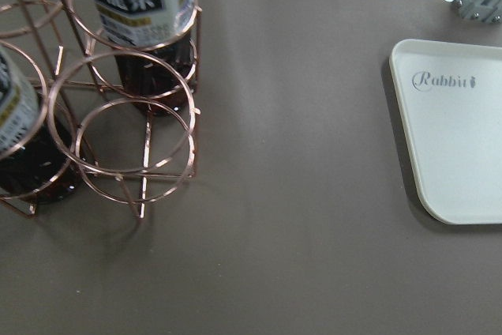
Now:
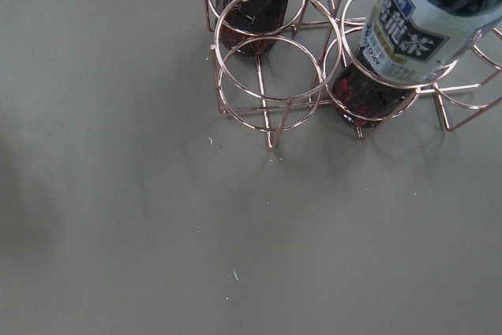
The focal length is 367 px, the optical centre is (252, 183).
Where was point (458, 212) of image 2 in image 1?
[125, 320]
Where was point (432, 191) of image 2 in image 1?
[102, 289]
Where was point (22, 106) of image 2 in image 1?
out of view
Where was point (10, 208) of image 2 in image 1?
out of view
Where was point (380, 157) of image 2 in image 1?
[53, 240]
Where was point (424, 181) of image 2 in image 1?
[96, 275]
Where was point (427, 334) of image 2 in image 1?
out of view
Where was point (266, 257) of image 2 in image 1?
out of view
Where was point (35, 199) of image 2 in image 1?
out of view
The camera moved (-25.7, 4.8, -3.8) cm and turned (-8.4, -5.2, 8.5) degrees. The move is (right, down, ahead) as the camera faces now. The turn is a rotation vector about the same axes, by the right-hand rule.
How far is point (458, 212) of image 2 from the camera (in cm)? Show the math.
Match in image 1: (125, 320)
Lens distortion: small
Without the rotation = (125, 320) rotated by (8.4, 5.2, -8.5) degrees = (182, 273)
Disparity in x = 182 - 458 = -276 px
Pixels from centre = 182 - 252 = -70 px
Depth = (focal length * move right - pixels from centre * move ahead) / disparity = (367 * (-25.7) - (-70) * (-3.8)) / (-276) = (-9431.9 - 266) / (-276) = -9697.9 / (-276) = 35.1 cm
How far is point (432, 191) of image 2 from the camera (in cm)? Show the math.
Match in image 1: (102, 289)
Lens distortion: small
Without the rotation = (102, 289) rotated by (8.4, 5.2, -8.5) degrees = (156, 248)
Disparity in x = 156 - 432 = -276 px
Pixels from centre = 156 - 252 = -96 px
Depth = (focal length * move right - pixels from centre * move ahead) / disparity = (367 * (-25.7) - (-96) * (-3.8)) / (-276) = (-9431.9 - 364.8) / (-276) = -9796.7 / (-276) = 35.5 cm
